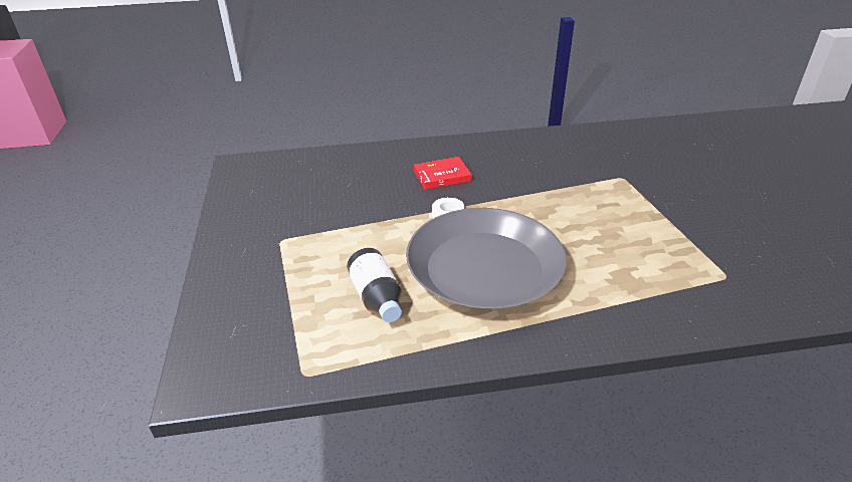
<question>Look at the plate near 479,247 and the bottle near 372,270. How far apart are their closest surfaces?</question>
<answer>0.028 m</answer>
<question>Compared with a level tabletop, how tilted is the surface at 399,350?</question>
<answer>0°</answer>
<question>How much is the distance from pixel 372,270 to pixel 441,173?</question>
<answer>0.370 m</answer>
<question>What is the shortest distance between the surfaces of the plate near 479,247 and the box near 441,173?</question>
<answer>0.134 m</answer>
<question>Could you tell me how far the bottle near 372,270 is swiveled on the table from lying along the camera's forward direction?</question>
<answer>22°</answer>
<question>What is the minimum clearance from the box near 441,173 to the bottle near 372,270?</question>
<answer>0.259 m</answer>
